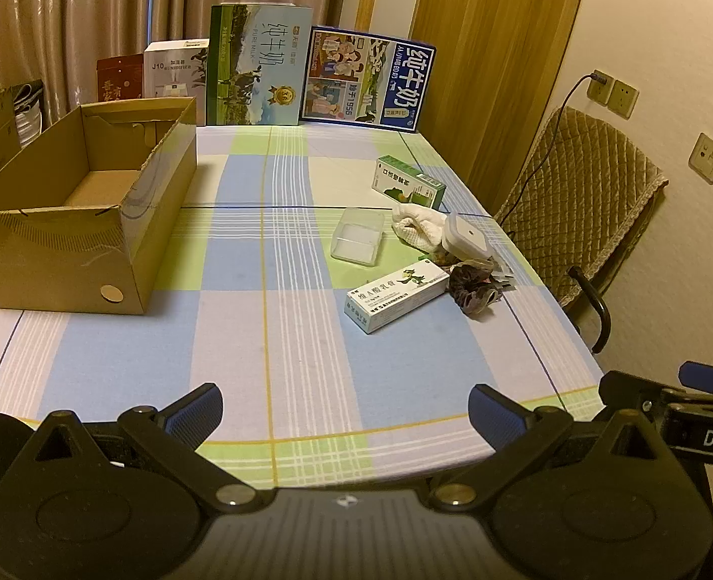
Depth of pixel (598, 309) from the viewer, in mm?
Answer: Its depth is about 552 mm.
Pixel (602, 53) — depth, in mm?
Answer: It's 727 mm away.
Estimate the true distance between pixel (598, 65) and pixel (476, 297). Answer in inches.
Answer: Around 36.0 in, point to point.
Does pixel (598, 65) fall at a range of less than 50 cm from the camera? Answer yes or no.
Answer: no
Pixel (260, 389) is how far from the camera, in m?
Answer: The depth is 0.313 m.
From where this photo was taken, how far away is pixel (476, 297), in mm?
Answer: Around 414 mm.
